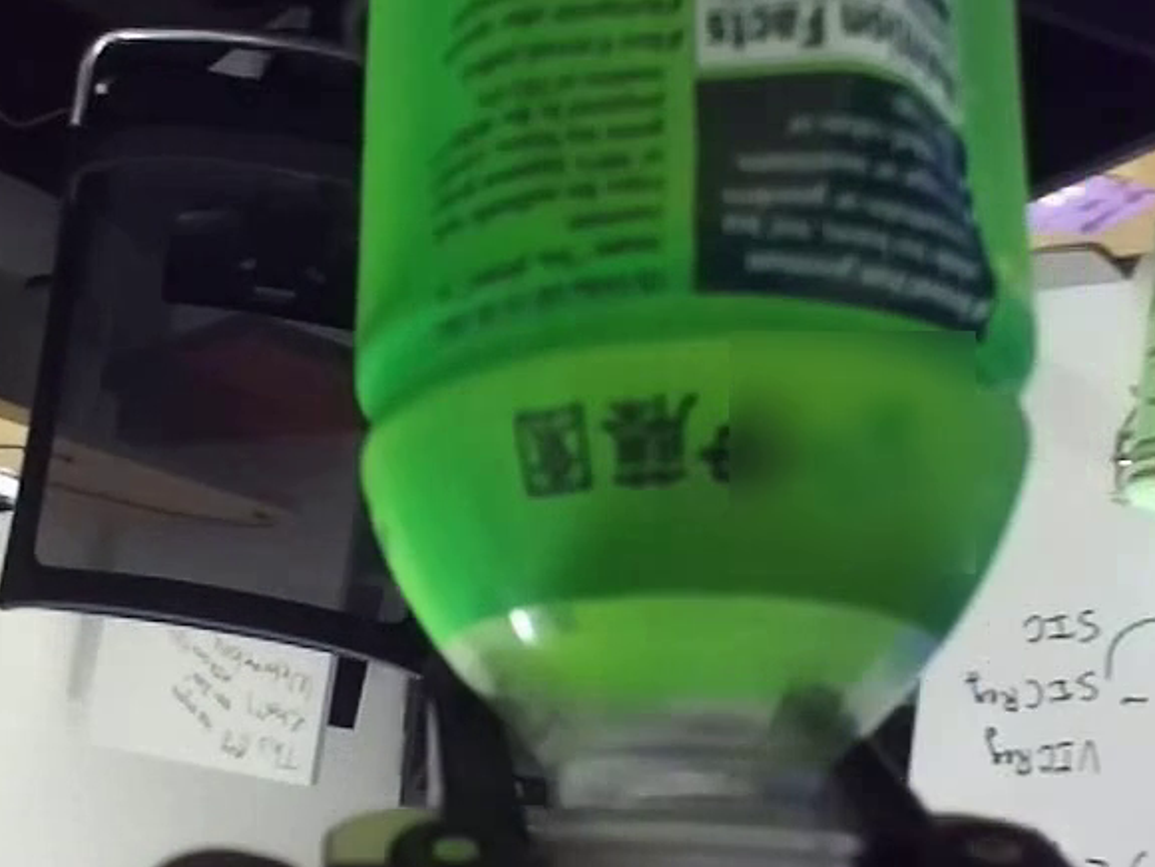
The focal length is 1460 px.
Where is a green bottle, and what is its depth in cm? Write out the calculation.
Position in the image: (697, 186)
Edge pixels: (359, 343), (1032, 343)
Apparent size = 1032 - 359 = 673 px
Actual size: about 6.5 cm
Depth = focal length * actual size / apparent size = 1460 * 6.5 / 673 = 14.1 cm
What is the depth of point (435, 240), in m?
0.140
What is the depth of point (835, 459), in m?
0.129
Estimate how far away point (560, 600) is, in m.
0.134
